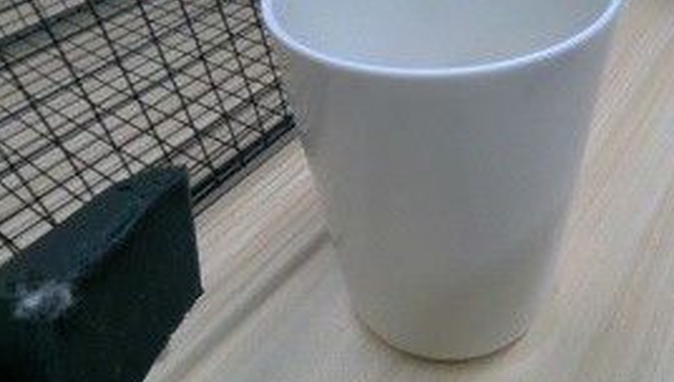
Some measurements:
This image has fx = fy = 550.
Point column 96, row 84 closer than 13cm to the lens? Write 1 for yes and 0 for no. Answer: 0
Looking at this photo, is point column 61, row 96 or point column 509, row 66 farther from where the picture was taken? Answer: point column 61, row 96
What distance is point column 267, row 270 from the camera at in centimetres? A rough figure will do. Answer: 19cm
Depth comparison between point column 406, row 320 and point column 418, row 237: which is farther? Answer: point column 406, row 320
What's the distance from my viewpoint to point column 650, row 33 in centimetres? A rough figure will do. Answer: 26cm
